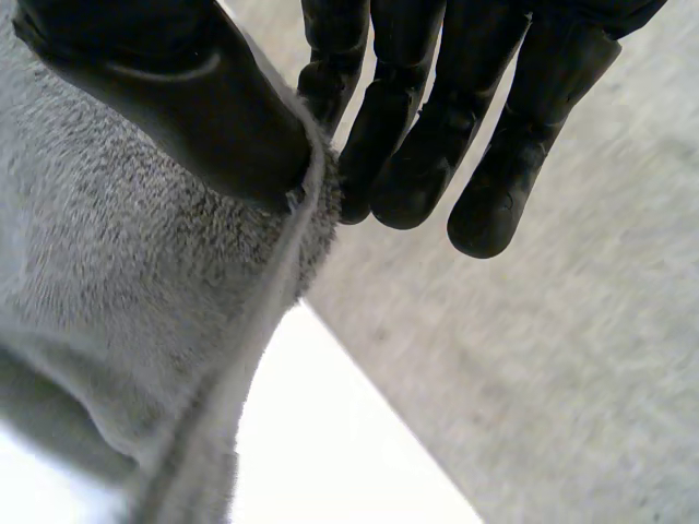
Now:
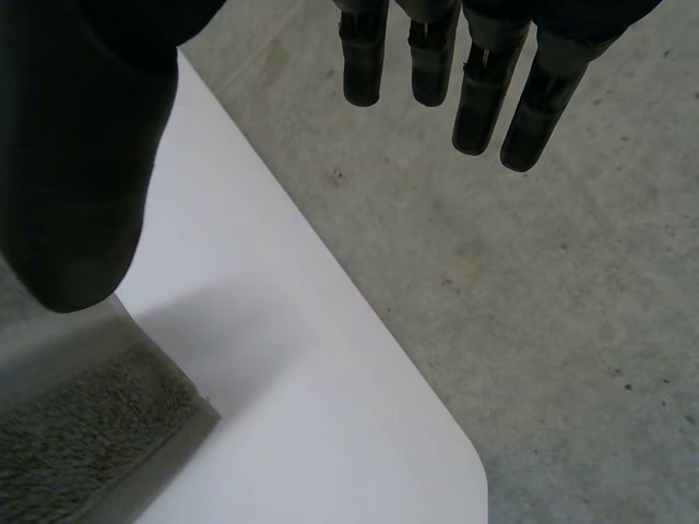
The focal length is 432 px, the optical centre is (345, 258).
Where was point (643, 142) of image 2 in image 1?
[622, 302]
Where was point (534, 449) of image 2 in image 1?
out of view
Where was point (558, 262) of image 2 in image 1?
[570, 401]
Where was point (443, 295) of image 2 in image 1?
[477, 430]
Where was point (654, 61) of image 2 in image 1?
[617, 241]
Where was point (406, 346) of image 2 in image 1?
[451, 475]
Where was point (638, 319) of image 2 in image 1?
[651, 452]
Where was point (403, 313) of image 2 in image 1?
[445, 446]
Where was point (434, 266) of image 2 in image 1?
[466, 406]
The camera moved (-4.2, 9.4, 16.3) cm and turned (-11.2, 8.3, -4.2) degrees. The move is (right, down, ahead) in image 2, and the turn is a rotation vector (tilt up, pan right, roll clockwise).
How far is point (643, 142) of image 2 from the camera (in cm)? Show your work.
Match in image 1: (622, 302)
Lens distortion: small
With the camera's turn undone = (622, 302) rotated by (11.2, -8.3, 4.2) degrees = (539, 234)
Shift in x = 539 - 643 = -104 px
Pixels from centre = 539 - 345 = 194 px
Depth = (focal length · move right - pixels from centre · move ahead) / shift = (432 · (-4.2) - 194 · 16.3) / (-104) = (-1814.4 - 3162.2) / (-104) = -4976.6 / (-104) = 47.9 cm
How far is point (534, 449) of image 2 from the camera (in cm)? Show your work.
Match in image 1: out of view, so can't triangulate
Depth ≈ 57.5 cm
